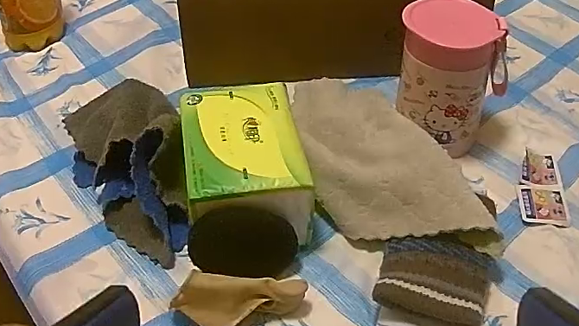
Question: Can you tell how far the pink-lidded cup is from the camera, in centimeters? No need to be exact.
Answer: 56 cm

Question: From where this photo was taken, how far away is the brown box @ [257, 17], in centimeters? No need to be exact.
Answer: 66 cm

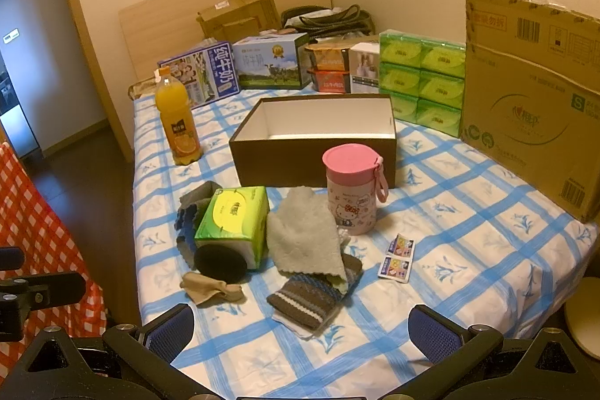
Question: Can you tell how far the brown box @ [280, 142] is from the camera, in centimeters? No need to be exact.
Answer: 64 cm

Question: From where this photo was taken, how far away is the large cardboard carton @ [556, 80], in centimeters? No need to be exact.
Answer: 44 cm

